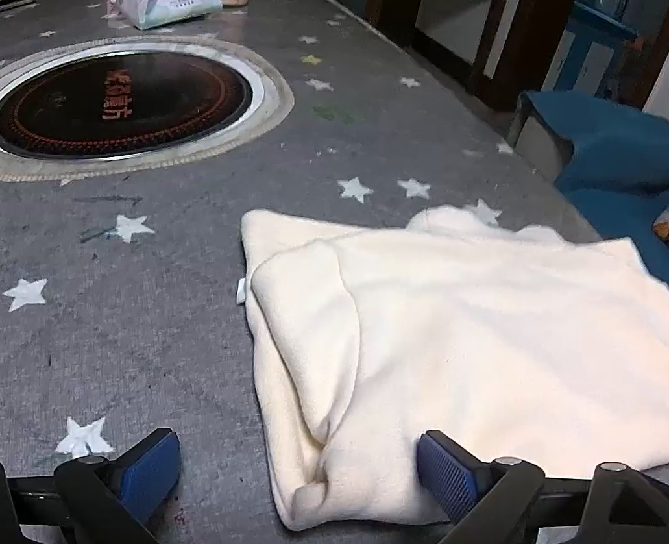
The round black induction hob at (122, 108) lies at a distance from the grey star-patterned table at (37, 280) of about 20.6 cm.
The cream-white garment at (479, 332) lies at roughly 20.4 cm from the camera.
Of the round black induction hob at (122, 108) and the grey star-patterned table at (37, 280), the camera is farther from the round black induction hob.
